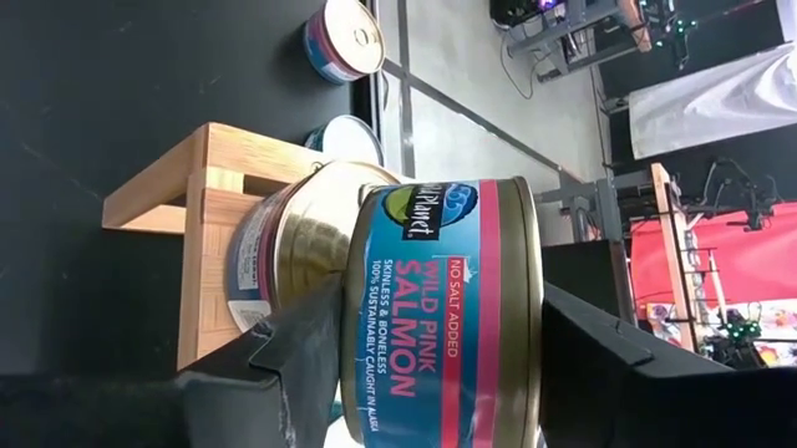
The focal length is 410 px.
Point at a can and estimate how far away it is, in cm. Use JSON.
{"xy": [441, 336], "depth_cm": 8.7}
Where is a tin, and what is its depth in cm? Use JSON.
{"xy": [344, 138], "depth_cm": 41.6}
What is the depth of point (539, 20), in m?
3.159
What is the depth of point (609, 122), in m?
4.591
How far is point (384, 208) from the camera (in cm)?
10.2
